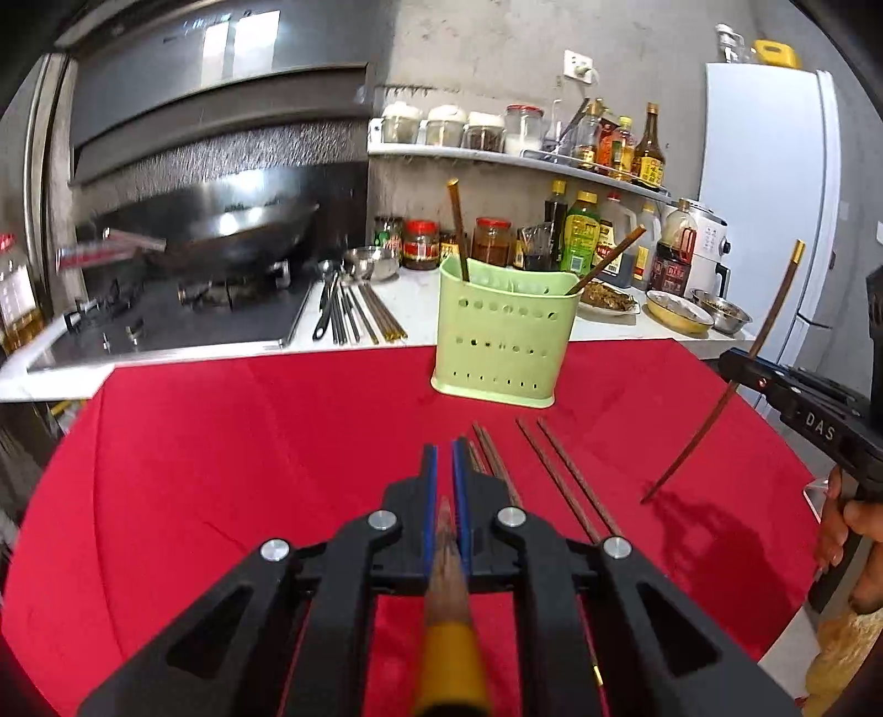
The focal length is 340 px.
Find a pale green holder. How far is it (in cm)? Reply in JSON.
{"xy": [504, 325], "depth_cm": 32.3}
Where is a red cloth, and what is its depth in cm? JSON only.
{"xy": [185, 464], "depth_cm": 24.6}
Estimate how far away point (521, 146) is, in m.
0.615
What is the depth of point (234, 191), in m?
0.621
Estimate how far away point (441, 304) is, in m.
0.330
